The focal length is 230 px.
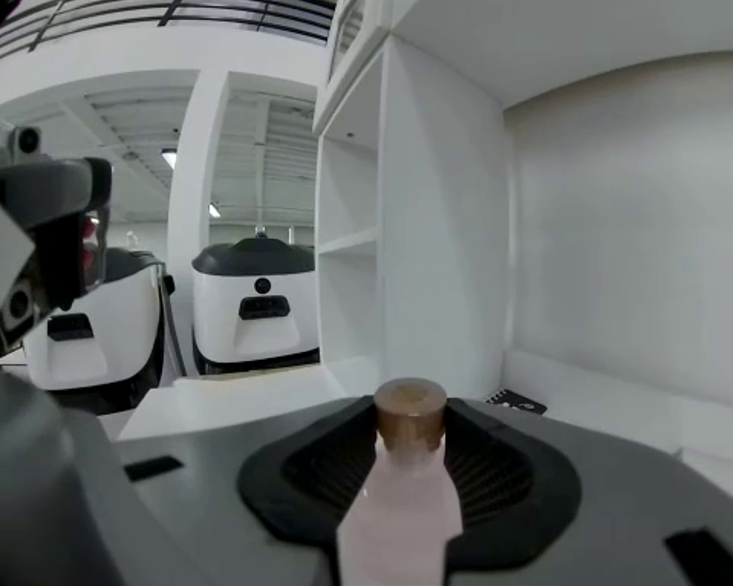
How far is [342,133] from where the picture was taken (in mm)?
418

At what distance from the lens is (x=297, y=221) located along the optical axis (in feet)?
16.993

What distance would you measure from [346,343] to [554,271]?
0.426m

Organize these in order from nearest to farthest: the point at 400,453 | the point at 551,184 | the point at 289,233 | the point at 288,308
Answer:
the point at 400,453, the point at 551,184, the point at 288,308, the point at 289,233

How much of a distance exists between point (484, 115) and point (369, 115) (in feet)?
0.650

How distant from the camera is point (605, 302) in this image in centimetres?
20.8

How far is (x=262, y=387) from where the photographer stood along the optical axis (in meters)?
0.435

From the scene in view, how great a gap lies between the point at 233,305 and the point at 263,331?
138mm

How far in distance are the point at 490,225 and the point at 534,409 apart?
11.22 inches

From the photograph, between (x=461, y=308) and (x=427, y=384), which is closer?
(x=427, y=384)

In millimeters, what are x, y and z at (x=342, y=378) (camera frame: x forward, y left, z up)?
(428, 49, -161)

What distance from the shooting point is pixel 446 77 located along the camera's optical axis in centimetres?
22.8

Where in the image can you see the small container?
[403,510]

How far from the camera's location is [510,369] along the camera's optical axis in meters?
0.325

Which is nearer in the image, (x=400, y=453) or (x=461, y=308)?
(x=400, y=453)

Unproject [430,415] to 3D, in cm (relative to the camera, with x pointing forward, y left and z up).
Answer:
(8.8, -2.6, -5.2)

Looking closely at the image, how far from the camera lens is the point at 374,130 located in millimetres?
404

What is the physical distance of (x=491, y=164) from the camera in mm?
280
